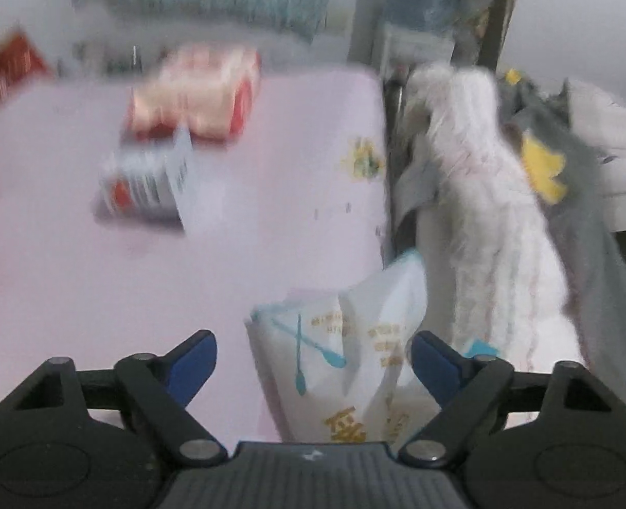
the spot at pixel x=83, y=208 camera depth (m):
0.24
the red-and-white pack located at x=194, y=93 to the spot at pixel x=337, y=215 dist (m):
0.15
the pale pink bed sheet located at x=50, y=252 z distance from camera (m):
0.21
